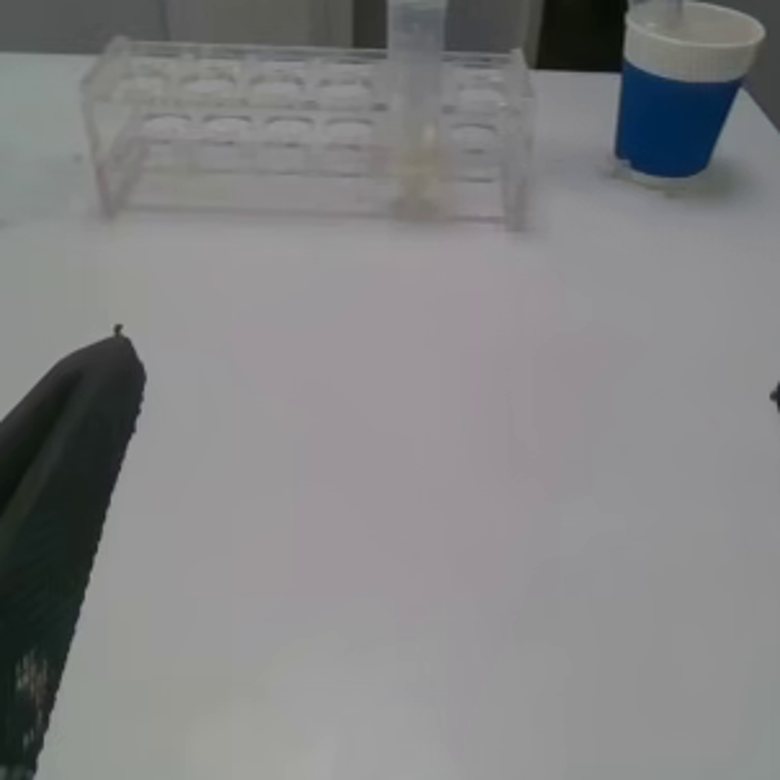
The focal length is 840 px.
Sanity check: how long is the blue-banded paper cup at (x=691, y=55) really? Roughly is fine. Tell me briefly.
Measured end to end, the blue-banded paper cup at (x=691, y=55) is approximately 10cm.
Give me the width of the blue-banded paper cup at (x=691, y=55), please. Roughly is fine. Tell me briefly.
For the blue-banded paper cup at (x=691, y=55), the width is 6cm.
What depth would a depth sensor at the camera report for the blue-banded paper cup at (x=691, y=55)? Roughly is fine. Tell me briefly.
From the lens, the blue-banded paper cup at (x=691, y=55) is about 46cm away.
